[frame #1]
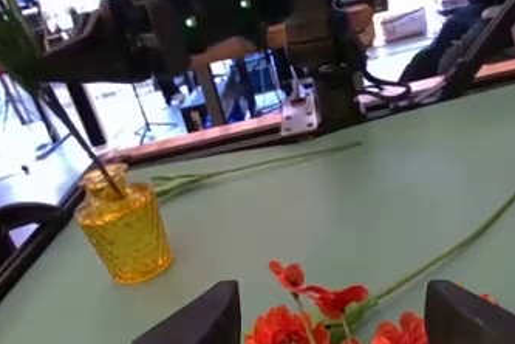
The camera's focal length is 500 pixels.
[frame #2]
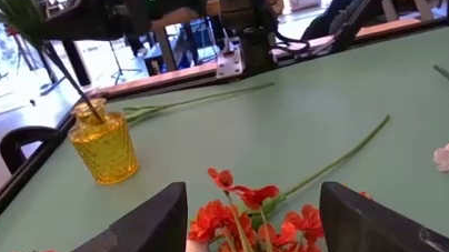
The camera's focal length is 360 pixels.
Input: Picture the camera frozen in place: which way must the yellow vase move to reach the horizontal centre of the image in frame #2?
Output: right
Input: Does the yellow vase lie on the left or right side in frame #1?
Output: left
